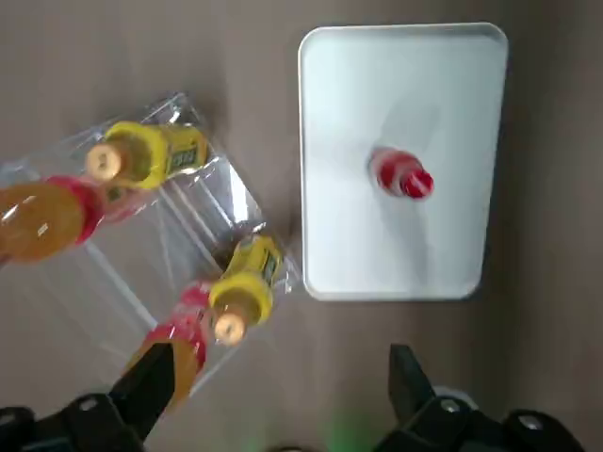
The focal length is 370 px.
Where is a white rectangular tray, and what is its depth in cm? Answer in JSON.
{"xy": [397, 260], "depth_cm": 56.0}
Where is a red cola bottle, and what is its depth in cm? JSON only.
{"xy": [402, 176], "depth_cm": 36.5}
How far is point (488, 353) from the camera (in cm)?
60.3
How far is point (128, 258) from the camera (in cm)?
57.2
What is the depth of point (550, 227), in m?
0.539
